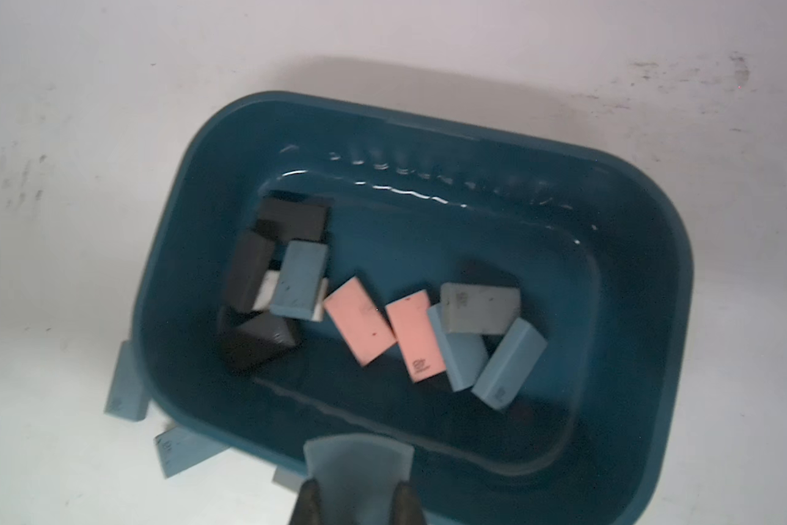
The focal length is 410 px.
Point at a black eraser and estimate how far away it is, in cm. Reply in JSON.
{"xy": [265, 337], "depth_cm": 24.5}
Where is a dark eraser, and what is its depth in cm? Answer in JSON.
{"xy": [253, 250], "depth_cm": 24.9}
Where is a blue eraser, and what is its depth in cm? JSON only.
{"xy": [522, 346], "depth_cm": 21.5}
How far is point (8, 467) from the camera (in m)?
0.281
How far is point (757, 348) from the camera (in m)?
0.217
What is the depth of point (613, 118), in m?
0.250
